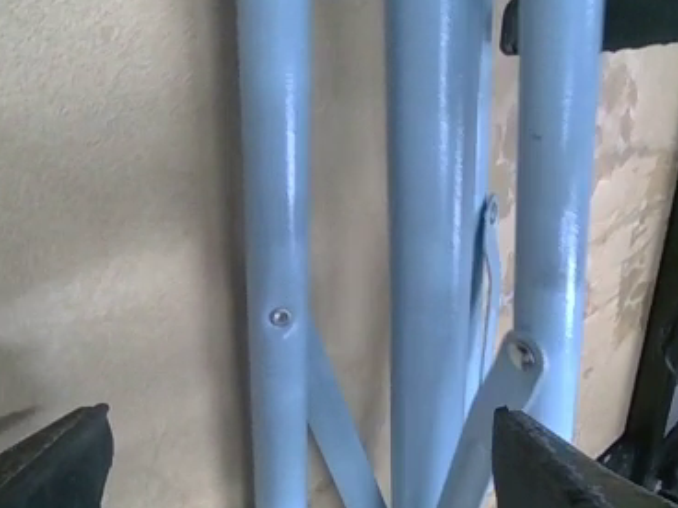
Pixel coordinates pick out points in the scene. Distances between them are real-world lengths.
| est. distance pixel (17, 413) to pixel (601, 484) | 10.7 centimetres |
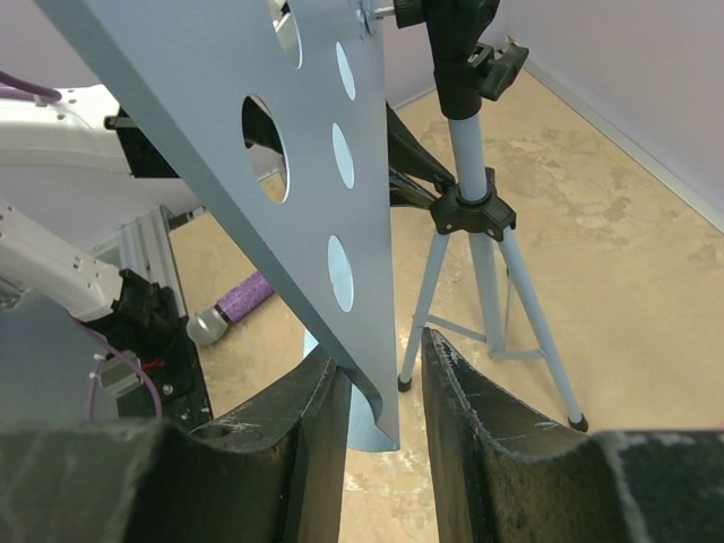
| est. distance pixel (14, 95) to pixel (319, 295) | 43.7 centimetres |
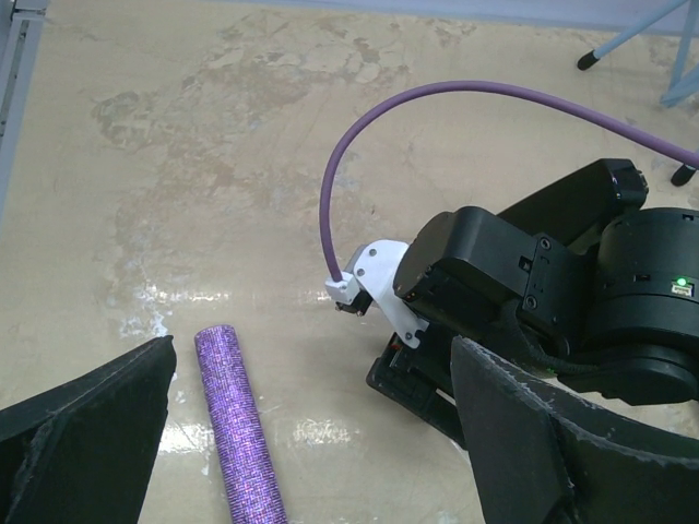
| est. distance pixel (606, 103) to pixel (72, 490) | 76.6 centimetres |
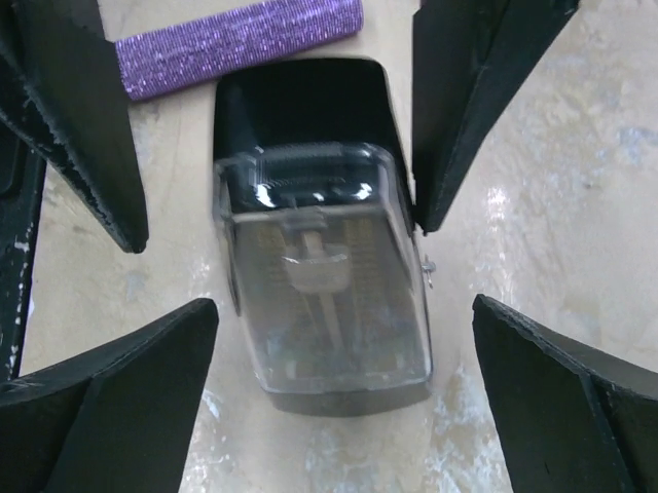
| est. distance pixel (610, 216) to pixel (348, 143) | 26.4 centimetres |
